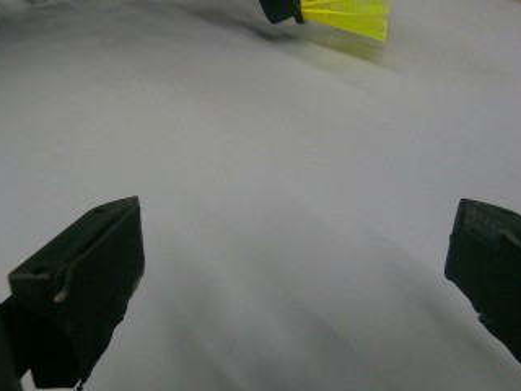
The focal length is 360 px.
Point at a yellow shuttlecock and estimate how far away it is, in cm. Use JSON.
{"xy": [359, 17], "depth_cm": 23.5}
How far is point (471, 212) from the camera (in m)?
0.082
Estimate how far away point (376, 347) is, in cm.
12.5
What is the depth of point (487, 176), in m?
0.179
